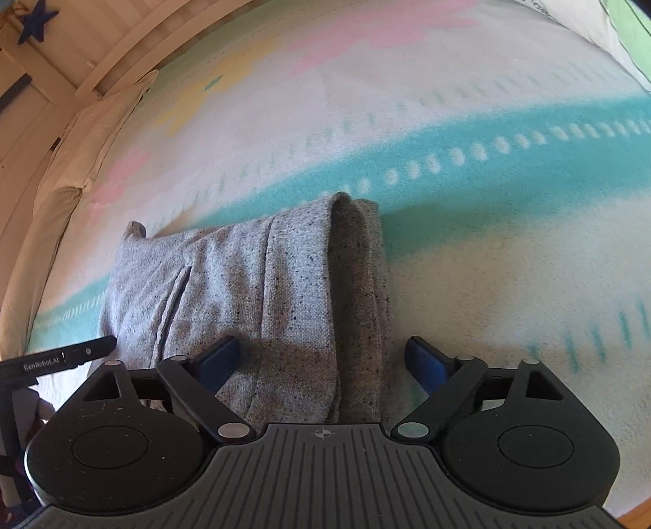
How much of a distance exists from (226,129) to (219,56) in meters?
0.51

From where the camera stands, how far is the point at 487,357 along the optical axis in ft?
0.48

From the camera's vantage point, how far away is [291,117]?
325 mm

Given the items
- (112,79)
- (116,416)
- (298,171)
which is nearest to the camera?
(116,416)

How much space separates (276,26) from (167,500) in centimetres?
87.0

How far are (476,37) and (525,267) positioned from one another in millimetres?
326

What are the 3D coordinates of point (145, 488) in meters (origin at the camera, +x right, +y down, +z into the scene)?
(-0.031, 0.037, 0.037)

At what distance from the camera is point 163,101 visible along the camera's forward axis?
69.9cm

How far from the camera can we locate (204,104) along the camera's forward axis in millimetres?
518

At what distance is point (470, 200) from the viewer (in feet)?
0.63

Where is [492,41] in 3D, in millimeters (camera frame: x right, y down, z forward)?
(206, -286, 250)

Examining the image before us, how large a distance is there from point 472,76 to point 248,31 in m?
0.77

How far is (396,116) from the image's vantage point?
0.843 ft

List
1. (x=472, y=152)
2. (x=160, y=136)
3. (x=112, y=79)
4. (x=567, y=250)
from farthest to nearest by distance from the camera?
(x=112, y=79)
(x=160, y=136)
(x=472, y=152)
(x=567, y=250)

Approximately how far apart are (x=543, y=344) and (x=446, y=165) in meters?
0.15

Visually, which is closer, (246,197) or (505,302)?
(505,302)

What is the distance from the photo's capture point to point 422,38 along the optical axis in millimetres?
311

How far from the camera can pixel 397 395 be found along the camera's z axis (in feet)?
0.50

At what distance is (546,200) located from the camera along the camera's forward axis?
0.542 ft

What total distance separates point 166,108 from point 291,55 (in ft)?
1.36

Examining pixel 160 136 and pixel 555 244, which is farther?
pixel 160 136

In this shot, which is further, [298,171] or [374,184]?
[298,171]

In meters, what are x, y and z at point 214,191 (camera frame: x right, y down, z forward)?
(-0.125, -0.095, 0.327)
